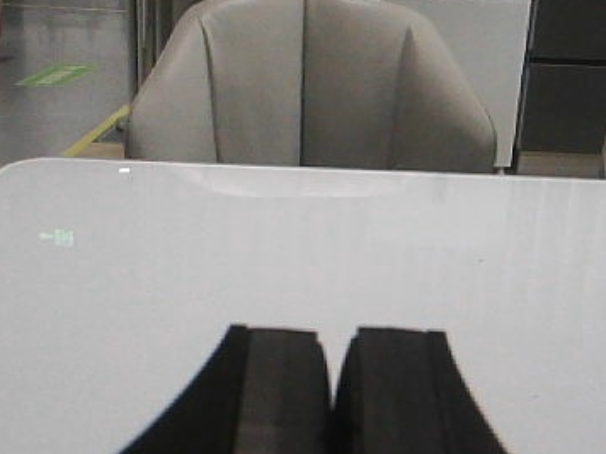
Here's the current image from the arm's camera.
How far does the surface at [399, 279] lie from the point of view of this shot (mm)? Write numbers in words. six hundred forty-three millimetres
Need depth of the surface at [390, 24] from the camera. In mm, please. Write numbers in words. one thousand one hundred fifty-two millimetres
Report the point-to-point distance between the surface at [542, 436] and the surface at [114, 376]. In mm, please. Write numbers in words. two hundred forty-seven millimetres
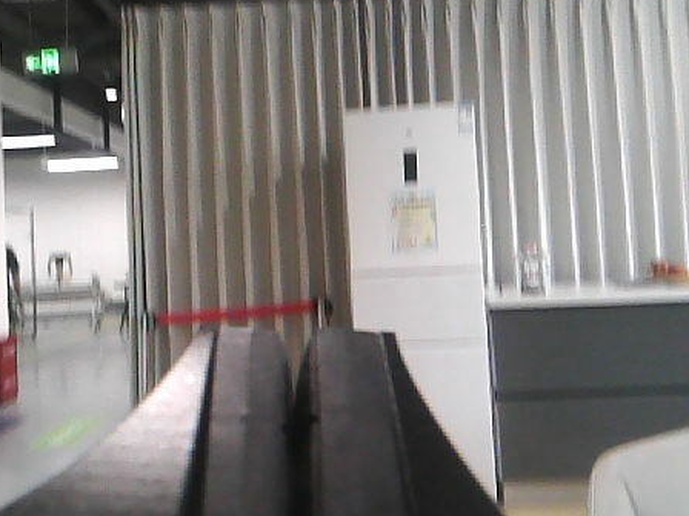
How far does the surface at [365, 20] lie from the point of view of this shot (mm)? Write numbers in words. three thousand nine hundred ninety-two millimetres
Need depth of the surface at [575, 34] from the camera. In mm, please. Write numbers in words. three thousand nine hundred fourteen millimetres
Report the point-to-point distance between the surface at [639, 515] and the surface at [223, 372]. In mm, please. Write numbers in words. one thousand one hundred forty-six millimetres
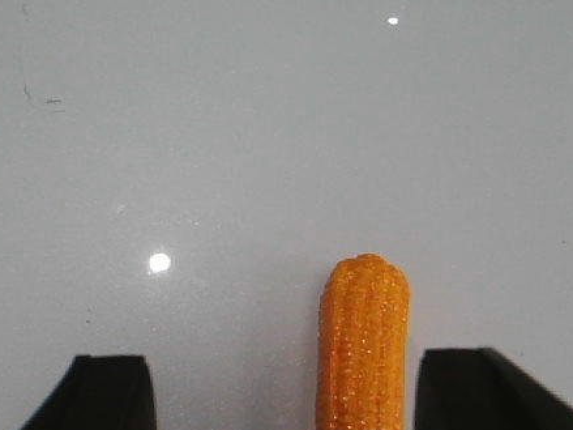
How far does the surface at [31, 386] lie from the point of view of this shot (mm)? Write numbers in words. three hundred twenty-nine millimetres
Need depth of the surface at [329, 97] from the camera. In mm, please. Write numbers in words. four hundred sixty-two millimetres
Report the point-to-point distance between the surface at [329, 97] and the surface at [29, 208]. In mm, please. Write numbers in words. two hundred sixteen millimetres
